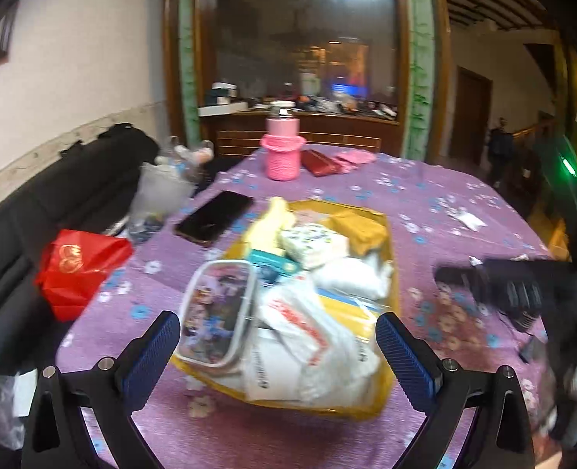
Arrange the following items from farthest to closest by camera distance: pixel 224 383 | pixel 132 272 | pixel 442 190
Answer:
pixel 442 190 > pixel 132 272 > pixel 224 383

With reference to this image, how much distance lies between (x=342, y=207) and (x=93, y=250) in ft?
2.680

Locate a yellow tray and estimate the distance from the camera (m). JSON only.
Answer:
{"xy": [388, 254], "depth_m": 0.272}

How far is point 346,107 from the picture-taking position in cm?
118.6

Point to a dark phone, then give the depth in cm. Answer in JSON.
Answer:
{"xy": [214, 217], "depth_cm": 39.0}

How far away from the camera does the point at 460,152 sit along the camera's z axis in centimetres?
364.7

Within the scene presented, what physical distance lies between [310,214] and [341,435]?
0.963 feet

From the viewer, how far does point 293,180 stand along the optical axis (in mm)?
550

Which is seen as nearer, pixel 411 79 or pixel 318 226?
pixel 318 226

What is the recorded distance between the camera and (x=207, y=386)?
16.8cm

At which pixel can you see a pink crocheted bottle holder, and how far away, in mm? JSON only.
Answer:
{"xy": [282, 153], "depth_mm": 506}

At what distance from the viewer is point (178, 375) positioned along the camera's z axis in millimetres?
173

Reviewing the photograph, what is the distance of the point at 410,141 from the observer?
4.281 ft

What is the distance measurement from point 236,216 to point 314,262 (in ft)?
0.682

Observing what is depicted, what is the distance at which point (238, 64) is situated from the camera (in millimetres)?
1259

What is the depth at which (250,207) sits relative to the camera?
0.438 metres

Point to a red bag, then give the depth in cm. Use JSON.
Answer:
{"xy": [77, 267], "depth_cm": 57.5}

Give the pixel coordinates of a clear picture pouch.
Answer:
(216, 306)

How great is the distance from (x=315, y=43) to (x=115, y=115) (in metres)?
1.323

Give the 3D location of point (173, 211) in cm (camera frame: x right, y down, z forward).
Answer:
(-49.2, -10.1, 93.4)

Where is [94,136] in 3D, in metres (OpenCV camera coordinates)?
(-1.119, -0.592, 0.959)

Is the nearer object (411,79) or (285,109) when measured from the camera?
(285,109)

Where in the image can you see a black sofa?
(30, 217)
